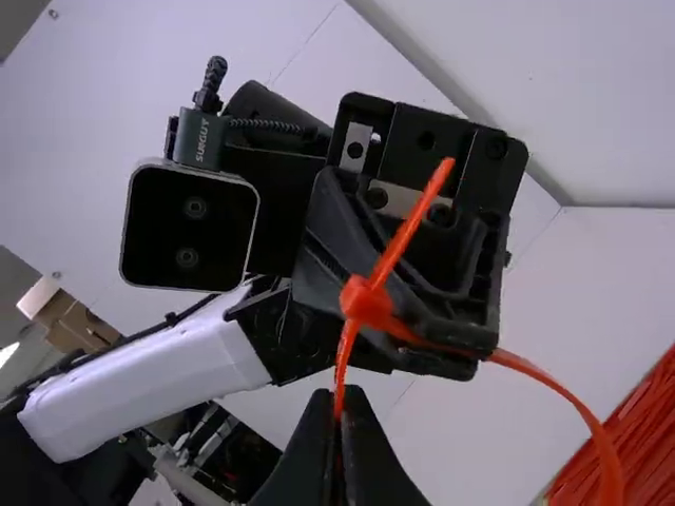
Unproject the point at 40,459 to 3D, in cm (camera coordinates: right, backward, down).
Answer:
(-20.3, -27.9, 13.7)

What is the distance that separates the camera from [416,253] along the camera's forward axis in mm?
130

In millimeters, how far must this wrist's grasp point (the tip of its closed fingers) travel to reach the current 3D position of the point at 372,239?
43

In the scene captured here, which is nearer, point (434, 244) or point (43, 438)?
point (434, 244)

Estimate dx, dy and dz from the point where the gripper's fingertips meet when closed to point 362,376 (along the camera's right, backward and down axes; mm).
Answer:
(48, -772, 215)

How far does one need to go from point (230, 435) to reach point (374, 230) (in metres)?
1.885

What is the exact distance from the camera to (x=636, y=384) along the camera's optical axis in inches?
18.35

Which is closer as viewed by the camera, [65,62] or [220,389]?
[220,389]

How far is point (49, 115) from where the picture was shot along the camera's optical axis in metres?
0.742

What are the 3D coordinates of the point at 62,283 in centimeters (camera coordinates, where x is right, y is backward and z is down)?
(-53.3, -79.1, 4.9)

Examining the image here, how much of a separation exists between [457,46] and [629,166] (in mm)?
338

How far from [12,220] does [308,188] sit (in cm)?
84.9

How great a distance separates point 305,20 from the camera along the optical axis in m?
0.760

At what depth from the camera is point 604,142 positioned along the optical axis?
24.81 inches

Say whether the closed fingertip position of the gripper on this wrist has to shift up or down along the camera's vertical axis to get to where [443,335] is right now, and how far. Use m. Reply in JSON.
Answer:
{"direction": "up", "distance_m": 0.021}

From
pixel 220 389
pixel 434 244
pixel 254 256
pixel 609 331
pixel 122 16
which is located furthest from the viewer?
pixel 122 16

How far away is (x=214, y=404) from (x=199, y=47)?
1.494 meters

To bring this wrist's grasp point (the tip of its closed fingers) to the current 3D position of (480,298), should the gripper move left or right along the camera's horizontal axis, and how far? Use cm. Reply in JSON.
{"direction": "right", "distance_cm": 3.2}

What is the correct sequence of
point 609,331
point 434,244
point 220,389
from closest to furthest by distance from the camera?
point 434,244 → point 220,389 → point 609,331

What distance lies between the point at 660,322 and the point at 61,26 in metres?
1.030

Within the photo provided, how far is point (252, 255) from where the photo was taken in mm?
168

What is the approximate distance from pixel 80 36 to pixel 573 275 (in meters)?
0.951

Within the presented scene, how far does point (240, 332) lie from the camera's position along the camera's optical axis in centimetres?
24.5

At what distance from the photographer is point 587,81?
55.5 cm

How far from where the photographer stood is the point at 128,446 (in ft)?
1.126

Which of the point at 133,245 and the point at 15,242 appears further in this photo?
the point at 15,242

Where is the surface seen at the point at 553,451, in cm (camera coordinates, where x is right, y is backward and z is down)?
(25.8, -49.3, 23.3)
